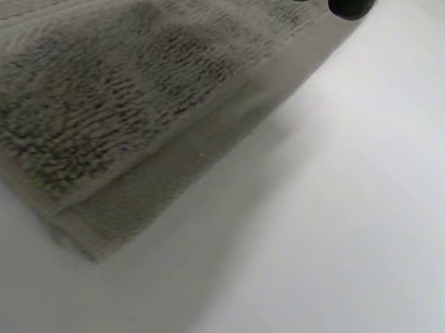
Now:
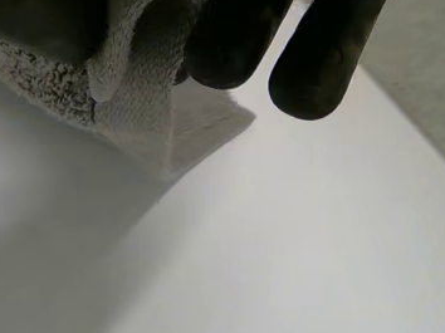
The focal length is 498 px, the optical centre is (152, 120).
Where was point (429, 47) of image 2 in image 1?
out of view
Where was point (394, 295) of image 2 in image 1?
out of view
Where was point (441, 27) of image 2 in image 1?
out of view
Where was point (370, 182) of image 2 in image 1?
out of view
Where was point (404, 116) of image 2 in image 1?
out of view
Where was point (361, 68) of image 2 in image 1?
out of view
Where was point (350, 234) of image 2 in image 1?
out of view
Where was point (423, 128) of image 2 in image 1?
out of view
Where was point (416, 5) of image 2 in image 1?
out of view
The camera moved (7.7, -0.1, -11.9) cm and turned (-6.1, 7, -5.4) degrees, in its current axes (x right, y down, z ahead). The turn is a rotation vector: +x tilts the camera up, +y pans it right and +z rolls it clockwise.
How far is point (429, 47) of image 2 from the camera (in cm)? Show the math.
Match in image 1: out of view, so can't triangulate
Depth ≈ 61.1 cm
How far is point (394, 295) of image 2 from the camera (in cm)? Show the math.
Match in image 1: out of view, so can't triangulate
Depth ≈ 39.9 cm
